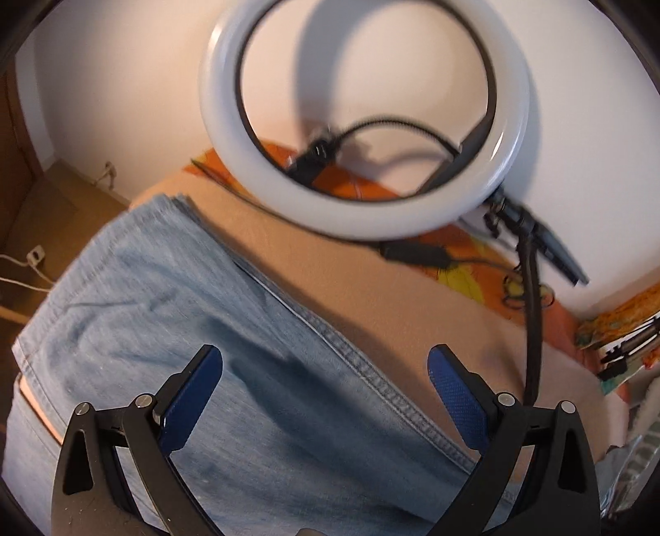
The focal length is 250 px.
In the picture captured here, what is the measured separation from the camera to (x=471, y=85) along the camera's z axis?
143 millimetres

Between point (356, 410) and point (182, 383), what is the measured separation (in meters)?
0.103

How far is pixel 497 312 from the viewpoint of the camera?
0.209 m

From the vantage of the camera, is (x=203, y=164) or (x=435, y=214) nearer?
(x=435, y=214)

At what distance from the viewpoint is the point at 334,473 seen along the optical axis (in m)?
0.112

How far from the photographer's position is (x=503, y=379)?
0.173 metres

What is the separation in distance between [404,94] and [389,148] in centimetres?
6.2

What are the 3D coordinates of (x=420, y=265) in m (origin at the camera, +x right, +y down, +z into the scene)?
(0.082, -0.008, 0.213)

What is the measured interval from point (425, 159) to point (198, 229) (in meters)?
0.220

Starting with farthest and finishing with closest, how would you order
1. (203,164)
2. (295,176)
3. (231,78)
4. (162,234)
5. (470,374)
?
(203,164)
(295,176)
(162,234)
(231,78)
(470,374)

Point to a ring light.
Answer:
[363,119]

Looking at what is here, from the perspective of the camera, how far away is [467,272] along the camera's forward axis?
0.224 m

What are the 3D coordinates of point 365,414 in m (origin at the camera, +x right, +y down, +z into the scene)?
(0.024, 0.085, 0.136)

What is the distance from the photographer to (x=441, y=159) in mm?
216

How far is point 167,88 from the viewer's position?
23.6 centimetres

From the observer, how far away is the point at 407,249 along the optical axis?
21.2cm

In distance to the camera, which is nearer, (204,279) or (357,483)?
(357,483)

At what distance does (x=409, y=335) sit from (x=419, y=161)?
17.3 centimetres
